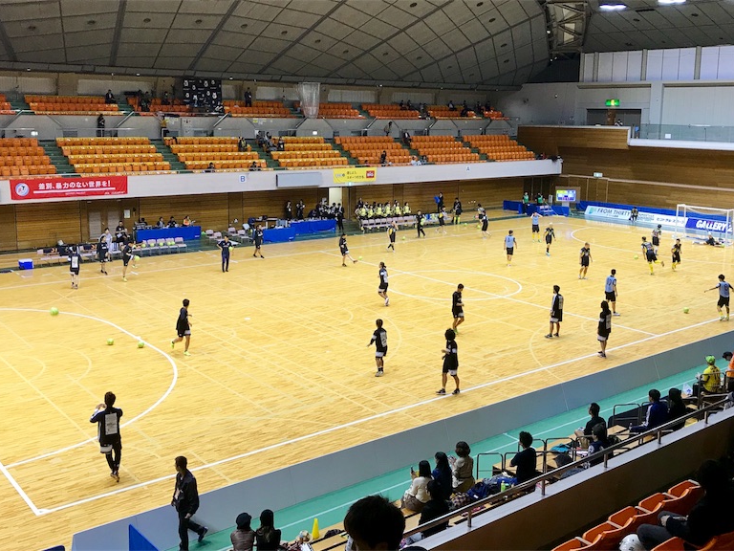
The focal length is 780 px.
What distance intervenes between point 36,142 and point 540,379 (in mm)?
27591

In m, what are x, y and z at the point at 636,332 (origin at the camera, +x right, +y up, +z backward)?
(7.42, -1.57, -21.38)

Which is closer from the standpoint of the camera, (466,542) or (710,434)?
(466,542)

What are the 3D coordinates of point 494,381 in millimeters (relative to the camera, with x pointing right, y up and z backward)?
(2856, -2363, -17394)

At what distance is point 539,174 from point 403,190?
10.6m

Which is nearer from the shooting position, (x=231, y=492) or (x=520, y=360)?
(x=231, y=492)

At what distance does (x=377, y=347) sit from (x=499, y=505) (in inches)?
371

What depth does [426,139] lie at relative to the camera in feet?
168

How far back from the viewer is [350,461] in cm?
1259

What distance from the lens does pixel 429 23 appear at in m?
41.0

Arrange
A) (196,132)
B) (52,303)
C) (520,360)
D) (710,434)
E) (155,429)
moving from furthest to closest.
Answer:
1. (196,132)
2. (52,303)
3. (520,360)
4. (155,429)
5. (710,434)

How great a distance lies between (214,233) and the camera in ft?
127

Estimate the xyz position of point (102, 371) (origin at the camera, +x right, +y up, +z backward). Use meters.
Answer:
(-6.13, -2.23, -18.21)

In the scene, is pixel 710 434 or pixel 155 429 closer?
pixel 710 434

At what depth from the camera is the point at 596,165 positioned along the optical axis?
52.2 metres

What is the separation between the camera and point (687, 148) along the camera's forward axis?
4632cm

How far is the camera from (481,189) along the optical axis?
2050 inches

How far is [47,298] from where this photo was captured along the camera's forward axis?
25.7m

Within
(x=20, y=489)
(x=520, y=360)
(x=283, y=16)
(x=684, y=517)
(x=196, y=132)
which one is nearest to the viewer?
(x=684, y=517)

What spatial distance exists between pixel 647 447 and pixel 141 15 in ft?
96.3

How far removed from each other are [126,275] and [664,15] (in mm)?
32047

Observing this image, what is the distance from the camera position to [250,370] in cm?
1831

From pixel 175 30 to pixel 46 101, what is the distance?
802 centimetres
